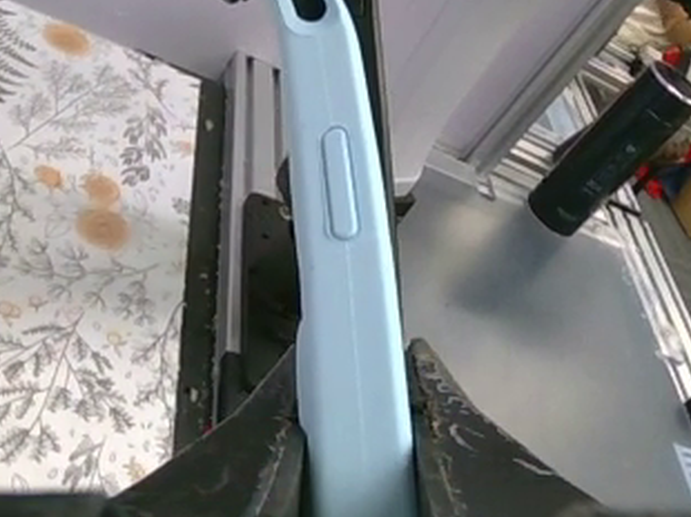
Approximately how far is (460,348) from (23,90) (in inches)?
16.28

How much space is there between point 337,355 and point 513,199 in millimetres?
901

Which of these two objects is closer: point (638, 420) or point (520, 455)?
point (520, 455)

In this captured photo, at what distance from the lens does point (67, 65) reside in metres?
0.73

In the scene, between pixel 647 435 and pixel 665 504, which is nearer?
pixel 665 504

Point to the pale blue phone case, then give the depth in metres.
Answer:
(335, 217), 0.115 metres

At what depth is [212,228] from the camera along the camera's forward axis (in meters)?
0.70

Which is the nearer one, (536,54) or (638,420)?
(638,420)

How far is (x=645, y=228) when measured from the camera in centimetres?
112.7

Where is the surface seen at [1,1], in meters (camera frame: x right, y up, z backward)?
(-0.292, 0.219, -0.740)

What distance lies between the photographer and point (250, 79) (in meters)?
0.86

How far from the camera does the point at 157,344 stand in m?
0.59

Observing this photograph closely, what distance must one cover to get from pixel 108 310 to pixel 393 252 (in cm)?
50.0

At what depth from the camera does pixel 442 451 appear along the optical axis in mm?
94

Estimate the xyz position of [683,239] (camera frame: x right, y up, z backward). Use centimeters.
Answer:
(126.7, 7.2, -321.5)

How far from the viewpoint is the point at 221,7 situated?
2.774 ft

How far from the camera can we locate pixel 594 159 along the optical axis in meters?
0.92

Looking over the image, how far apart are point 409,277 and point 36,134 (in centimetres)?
33.3
